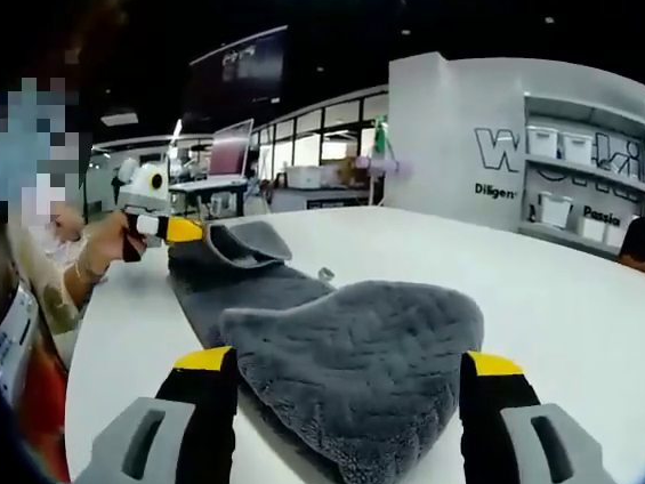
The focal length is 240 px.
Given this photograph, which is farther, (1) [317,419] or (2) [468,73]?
(2) [468,73]

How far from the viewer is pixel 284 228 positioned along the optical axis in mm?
675

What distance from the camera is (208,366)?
82mm

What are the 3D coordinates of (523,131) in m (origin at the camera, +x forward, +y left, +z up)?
(1.248, -1.542, 0.880)

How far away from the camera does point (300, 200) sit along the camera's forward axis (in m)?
2.465

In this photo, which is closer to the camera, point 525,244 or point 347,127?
point 525,244

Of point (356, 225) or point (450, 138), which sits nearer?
point (356, 225)

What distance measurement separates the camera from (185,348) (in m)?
0.184

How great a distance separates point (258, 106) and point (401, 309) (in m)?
0.886

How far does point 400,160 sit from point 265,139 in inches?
180.76

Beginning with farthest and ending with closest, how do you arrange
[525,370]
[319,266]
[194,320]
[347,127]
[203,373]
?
[347,127]
[319,266]
[194,320]
[525,370]
[203,373]

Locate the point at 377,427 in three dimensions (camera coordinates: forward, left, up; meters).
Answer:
(0.088, -0.024, -0.088)

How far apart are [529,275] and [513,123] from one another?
8.069ft

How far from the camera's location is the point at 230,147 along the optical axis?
3.020 ft

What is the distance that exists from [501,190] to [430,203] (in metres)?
0.864

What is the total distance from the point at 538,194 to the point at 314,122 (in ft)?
14.336

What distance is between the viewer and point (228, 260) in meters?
0.281

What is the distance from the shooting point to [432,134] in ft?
7.828

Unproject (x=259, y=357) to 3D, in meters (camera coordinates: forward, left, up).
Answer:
(0.137, 0.041, -0.073)

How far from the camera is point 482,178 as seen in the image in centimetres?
212.9

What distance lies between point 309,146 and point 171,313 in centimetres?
518.2

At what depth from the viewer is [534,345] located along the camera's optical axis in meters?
0.164

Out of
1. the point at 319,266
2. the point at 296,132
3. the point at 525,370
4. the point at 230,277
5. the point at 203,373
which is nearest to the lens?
the point at 203,373
